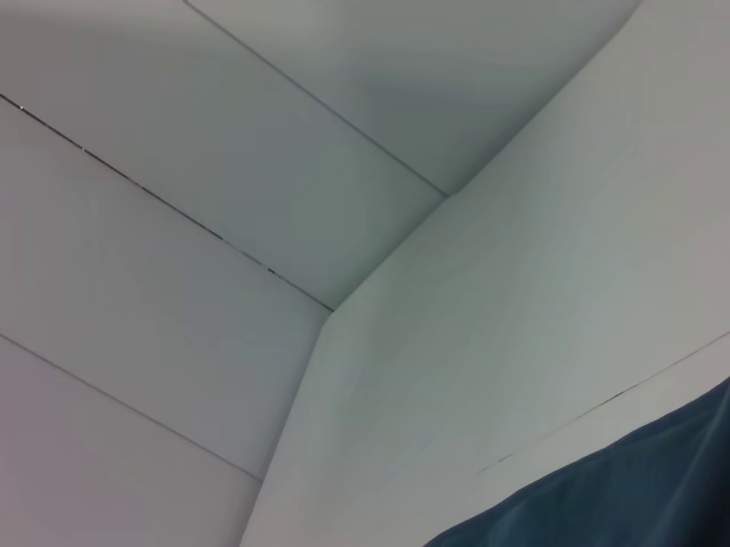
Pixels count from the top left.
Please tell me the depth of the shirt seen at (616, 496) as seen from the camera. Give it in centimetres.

40.8 cm

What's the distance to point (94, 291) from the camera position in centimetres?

107.0 cm

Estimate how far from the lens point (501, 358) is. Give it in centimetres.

63.4 cm

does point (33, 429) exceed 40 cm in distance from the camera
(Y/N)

Y

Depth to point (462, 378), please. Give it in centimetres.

67.9 cm

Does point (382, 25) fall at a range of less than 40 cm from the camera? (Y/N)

N

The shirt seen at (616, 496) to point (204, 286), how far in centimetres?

89.8 cm

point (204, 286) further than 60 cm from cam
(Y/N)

Y

